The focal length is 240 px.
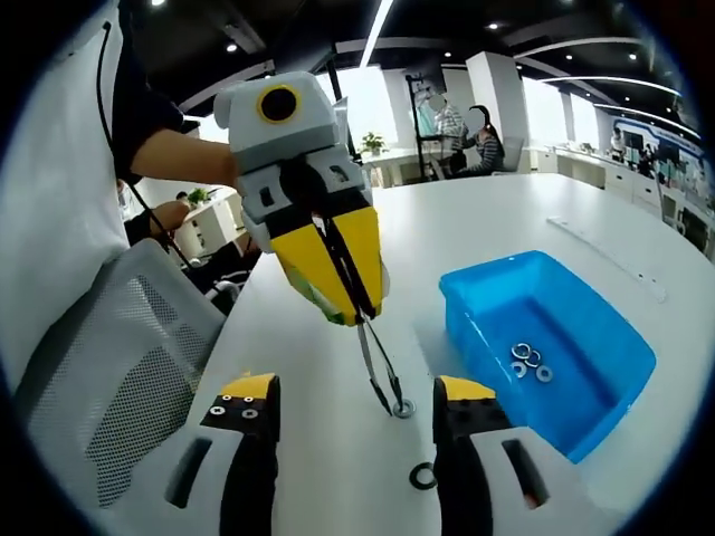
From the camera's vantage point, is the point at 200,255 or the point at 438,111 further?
the point at 200,255

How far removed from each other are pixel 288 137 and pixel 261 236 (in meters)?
0.074

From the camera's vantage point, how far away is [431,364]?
0.561 ft

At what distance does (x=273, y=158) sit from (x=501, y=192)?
611 millimetres

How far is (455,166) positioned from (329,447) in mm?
2577

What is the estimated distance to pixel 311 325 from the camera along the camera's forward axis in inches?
9.46

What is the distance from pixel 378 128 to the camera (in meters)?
3.659

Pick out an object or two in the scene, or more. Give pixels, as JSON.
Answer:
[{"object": "tweezers", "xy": [392, 382]}]

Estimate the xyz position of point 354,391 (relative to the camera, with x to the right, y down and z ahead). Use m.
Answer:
(-0.003, 0.091, 0.164)

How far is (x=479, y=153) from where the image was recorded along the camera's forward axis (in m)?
1.809

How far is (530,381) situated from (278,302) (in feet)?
0.936

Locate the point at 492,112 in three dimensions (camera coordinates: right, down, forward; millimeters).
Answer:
(2291, -2757, 2868)

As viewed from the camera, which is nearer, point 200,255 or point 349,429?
point 349,429

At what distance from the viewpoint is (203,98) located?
2591mm

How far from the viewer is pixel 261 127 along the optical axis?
0.123 m

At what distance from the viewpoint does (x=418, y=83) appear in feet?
4.653

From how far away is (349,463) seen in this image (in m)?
0.113

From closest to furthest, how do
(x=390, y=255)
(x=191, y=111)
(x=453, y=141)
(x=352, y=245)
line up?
(x=352, y=245) < (x=390, y=255) < (x=453, y=141) < (x=191, y=111)
